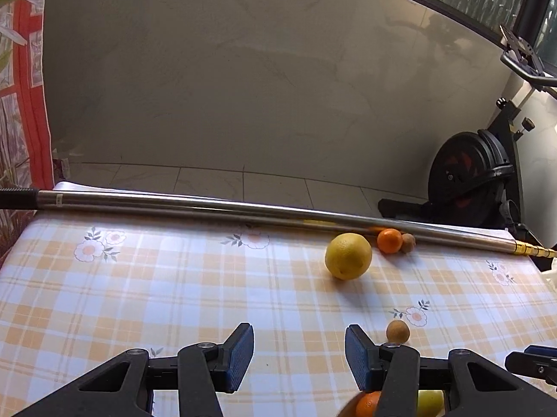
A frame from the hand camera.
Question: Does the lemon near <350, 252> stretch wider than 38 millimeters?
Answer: yes

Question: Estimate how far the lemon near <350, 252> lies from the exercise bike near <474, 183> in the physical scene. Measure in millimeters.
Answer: roughly 1064 millimeters

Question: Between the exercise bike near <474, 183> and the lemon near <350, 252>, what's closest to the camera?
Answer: The lemon is nearer.

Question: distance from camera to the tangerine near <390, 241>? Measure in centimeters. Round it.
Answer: Its depth is about 44 centimeters.

